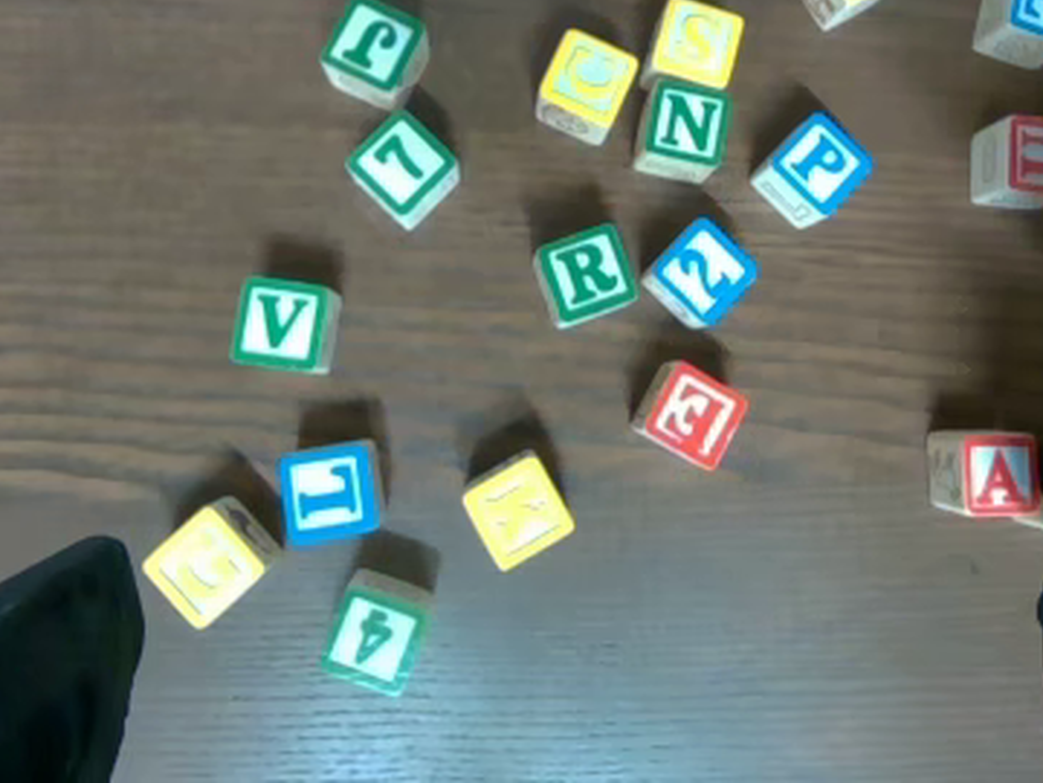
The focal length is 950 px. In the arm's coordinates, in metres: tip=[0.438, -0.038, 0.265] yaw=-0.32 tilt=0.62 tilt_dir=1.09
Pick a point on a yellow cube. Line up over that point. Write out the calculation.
Yellow cube: pixel (514, 506)
Going straight down, the gripper lands at: (499, 464)
Gap right in the image ≈ 0.006 m
Gap up in the image ≈ -0.015 m
Image right, in the arm's axes = (cos(yaw), sin(yaw)) = (cos(-0.32), sin(-0.32)) = (0.949, -0.315)
Image up, in the arm's axes = (-sin(yaw), cos(yaw)) = (0.315, 0.949)
Move = gap right × image right + gap up × image up = 0.006 × (0.949, -0.315) + (-0.015) × (0.315, 0.949) = (0.001, -0.016) m
Target = tip + move = (0.438, -0.038) + (0.001, -0.016) = (0.439, -0.054) m
Distance to move = √(0.001² + (-0.016)²) = 0.016 m
Lined up before the move (within 0.02 m)? 0.016 < 0.02, so yes
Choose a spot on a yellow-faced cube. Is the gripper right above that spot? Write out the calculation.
Yellow-faced cube: pixel (218, 552)
Going straight down, the gripper lands at: (499, 464)
Gap right in the image ≈ -0.094 m
Gap up in the image ≈ -0.030 m
Image right, in the arm's axes = (cos(yaw), sin(yaw)) = (cos(-0.32), sin(-0.32)) = (0.949, -0.315)
Image up, in the arm's axes = (-sin(yaw), cos(yaw)) = (0.315, 0.949)
Move = gap right × image right + gap up × image up = -0.094 × (0.949, -0.315) + (-0.030) × (0.315, 0.949) = (-0.099, 0.001) m
Target = tip + move = (0.438, -0.038) + (-0.099, 0.001) = (0.339, -0.037) m
Distance to move = √((-0.099)² + 0.001²) = 0.099 m
Lined up (within 0.02 m)? 0.099 ≥ 0.02, so no
